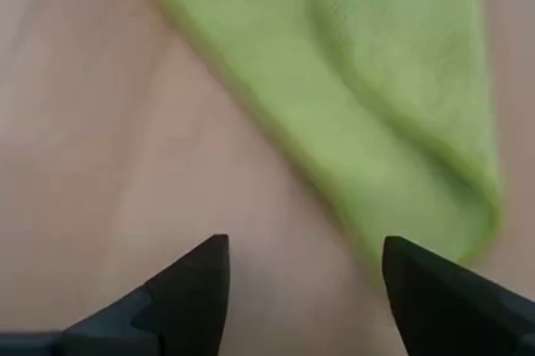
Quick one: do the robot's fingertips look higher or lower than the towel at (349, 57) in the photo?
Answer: lower
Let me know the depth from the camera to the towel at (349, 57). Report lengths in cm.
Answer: approx. 13.9 cm
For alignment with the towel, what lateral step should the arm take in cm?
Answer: right 1.9 cm
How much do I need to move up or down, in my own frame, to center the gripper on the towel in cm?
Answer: up 5.3 cm
